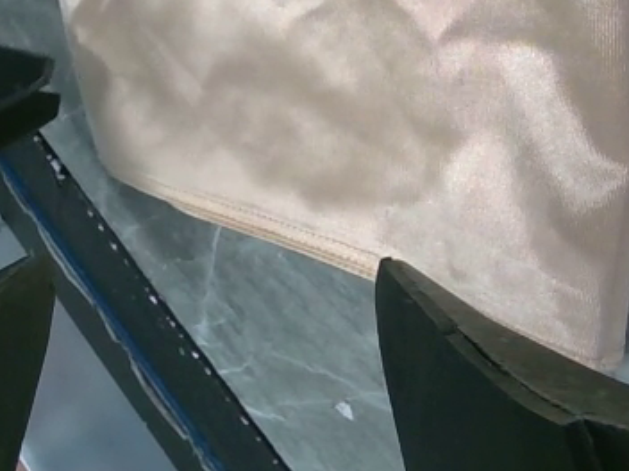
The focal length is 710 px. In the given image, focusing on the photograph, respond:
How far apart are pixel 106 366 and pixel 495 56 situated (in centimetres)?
36.6

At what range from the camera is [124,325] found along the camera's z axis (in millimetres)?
417

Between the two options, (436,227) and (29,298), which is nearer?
(29,298)

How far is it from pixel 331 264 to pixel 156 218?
12.5cm

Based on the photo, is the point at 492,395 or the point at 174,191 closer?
the point at 492,395

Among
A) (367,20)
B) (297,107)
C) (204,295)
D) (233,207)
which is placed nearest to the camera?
(367,20)

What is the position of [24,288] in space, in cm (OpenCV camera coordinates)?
(-5.4, 1.0, 12.7)

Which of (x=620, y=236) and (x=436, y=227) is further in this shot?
(x=436, y=227)

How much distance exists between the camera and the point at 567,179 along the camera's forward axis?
0.568ft

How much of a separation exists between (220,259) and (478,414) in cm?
23.0

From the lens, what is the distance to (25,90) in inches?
10.89

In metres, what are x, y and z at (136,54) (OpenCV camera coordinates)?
(-0.074, -0.076, 0.284)

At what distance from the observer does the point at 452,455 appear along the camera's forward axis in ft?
0.336

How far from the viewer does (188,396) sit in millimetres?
394

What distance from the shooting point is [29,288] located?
13.0 centimetres

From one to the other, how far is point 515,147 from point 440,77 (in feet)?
0.089

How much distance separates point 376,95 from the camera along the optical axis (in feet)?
0.677

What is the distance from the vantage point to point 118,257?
1.267ft

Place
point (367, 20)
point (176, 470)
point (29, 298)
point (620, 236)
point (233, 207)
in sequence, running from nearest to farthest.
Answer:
1. point (29, 298)
2. point (620, 236)
3. point (367, 20)
4. point (233, 207)
5. point (176, 470)

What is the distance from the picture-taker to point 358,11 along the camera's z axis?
19.9cm

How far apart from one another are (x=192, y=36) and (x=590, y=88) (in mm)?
148

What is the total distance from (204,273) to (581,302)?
186mm

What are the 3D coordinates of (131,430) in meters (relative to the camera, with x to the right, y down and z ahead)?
(-0.126, 0.134, 0.479)
